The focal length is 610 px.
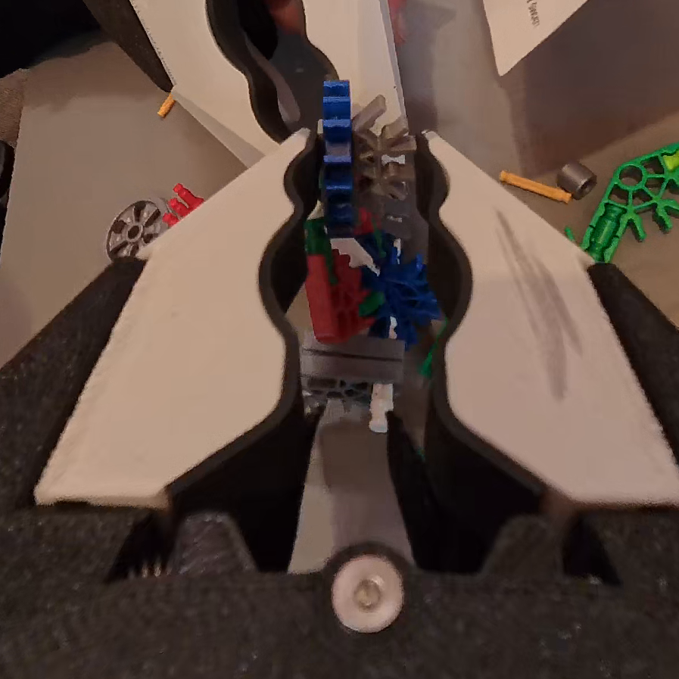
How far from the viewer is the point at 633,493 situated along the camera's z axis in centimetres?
6.7

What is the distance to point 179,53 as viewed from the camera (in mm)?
169

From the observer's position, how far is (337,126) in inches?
4.93

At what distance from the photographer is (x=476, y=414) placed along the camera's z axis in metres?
0.07

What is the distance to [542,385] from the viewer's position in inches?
3.01

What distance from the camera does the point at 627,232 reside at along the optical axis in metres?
0.18

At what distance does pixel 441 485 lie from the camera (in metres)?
0.09

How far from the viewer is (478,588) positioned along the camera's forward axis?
0.06 metres

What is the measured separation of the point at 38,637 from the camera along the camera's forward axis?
0.06m
